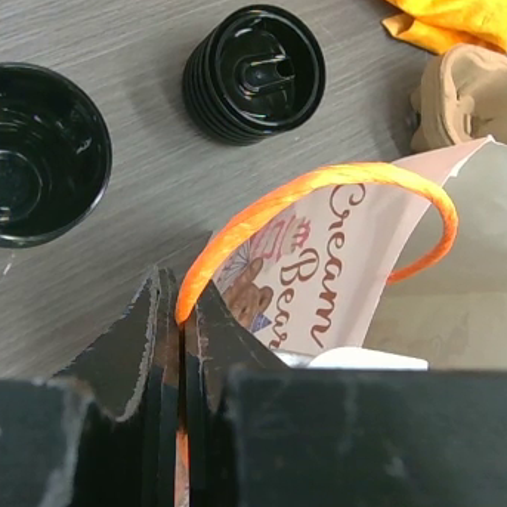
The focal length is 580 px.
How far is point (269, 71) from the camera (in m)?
0.416
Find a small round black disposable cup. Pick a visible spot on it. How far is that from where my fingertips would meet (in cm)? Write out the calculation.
Where the fingertips would meet: at (178, 282), depth ≈ 14.9 cm
Small round black disposable cup: at (18, 142), depth ≈ 34.9 cm
Ahead = object depth - fingertip depth = 34.9 - 14.9 = 20.0 cm
Right of the fingertips ≈ -10.1 cm
Down from the fingertips ≈ -6.0 cm
Total distance = √(ahead² + right² + down²) = √(20.0² + (-10.1)² + (-6.0)²) = 23.2 cm
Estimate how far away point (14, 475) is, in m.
0.031
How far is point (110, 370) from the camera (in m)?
0.083
